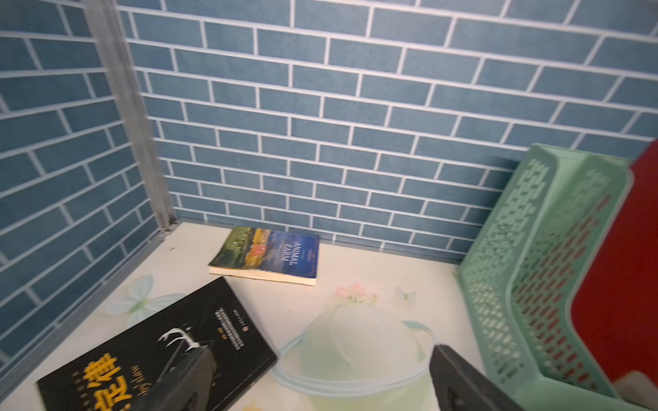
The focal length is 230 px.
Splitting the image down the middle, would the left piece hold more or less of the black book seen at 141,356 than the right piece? more
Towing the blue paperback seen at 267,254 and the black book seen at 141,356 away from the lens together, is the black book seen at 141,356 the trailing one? yes
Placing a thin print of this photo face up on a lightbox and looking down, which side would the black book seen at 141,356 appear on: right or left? left
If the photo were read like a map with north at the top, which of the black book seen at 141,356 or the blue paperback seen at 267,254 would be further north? the blue paperback
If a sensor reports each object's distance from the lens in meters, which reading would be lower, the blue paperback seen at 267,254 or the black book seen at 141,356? the black book
